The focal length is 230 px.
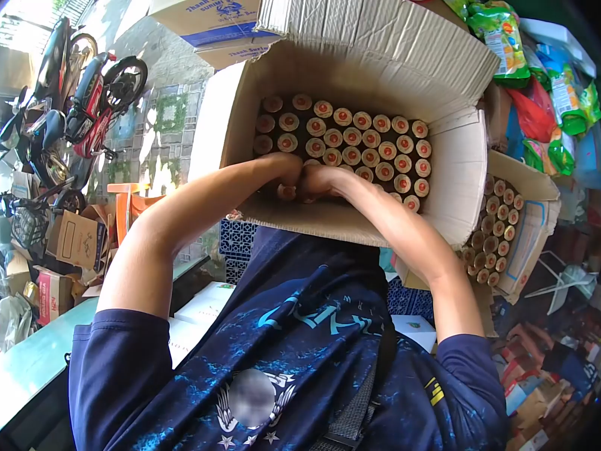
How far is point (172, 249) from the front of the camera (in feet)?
0.711

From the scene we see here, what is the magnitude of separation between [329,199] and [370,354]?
45.4 cm

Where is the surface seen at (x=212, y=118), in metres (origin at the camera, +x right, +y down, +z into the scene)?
(-0.148, -0.184, 0.345)

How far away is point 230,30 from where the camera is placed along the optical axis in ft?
1.342

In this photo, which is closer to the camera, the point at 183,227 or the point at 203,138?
the point at 183,227

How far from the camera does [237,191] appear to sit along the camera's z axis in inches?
11.53

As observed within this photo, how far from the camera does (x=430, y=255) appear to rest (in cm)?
28.1

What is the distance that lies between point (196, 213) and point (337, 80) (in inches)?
16.84

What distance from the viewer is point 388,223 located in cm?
33.2

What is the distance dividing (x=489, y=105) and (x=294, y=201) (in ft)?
2.145

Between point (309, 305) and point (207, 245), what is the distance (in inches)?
57.31

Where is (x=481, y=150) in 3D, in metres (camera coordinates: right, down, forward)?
(0.354, -0.143, 0.328)

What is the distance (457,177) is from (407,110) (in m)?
0.212

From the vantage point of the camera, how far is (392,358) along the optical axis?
19.1 cm

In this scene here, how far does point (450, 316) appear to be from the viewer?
0.728ft

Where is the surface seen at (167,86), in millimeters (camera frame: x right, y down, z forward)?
(-1017, -1092, 1342)

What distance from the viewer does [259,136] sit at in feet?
1.759

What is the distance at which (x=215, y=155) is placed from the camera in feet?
1.105

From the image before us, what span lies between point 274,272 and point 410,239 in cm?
19.6
